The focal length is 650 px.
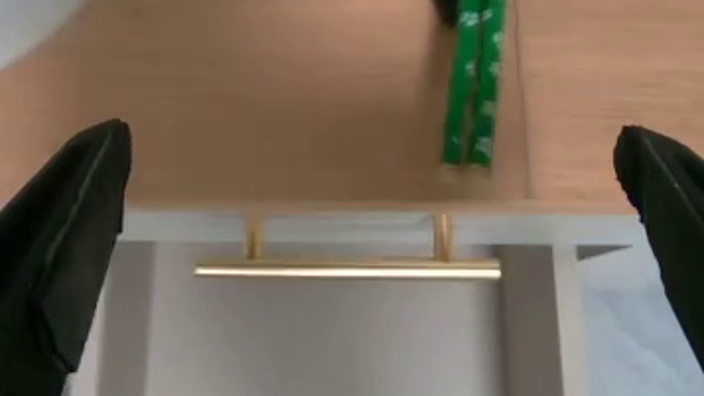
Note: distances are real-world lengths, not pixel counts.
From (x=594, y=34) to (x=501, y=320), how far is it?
0.401 meters

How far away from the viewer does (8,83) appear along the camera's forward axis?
0.613ft

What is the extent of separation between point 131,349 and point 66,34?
361 millimetres

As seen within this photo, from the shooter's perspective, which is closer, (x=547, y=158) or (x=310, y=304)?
(x=547, y=158)

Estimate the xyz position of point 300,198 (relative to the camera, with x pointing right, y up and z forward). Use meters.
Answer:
(-0.015, 0.000, 0.190)

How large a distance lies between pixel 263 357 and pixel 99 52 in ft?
1.342

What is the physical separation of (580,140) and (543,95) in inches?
0.71

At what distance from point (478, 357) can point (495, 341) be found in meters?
0.021

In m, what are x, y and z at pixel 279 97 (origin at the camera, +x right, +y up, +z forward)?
(-0.022, 0.031, 0.195)

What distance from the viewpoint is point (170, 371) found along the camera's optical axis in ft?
1.802

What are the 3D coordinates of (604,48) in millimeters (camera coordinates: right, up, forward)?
(81, 48, 207)

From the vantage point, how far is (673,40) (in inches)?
8.25

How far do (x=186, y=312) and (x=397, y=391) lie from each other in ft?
0.631

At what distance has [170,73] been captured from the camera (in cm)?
19.3

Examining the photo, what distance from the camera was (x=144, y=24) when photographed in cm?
19.5

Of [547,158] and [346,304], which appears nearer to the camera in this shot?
[547,158]

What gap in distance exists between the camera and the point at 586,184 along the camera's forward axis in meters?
0.197

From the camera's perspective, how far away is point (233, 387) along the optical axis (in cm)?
55.4

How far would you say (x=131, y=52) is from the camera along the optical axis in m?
0.193

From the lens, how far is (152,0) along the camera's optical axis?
0.643ft
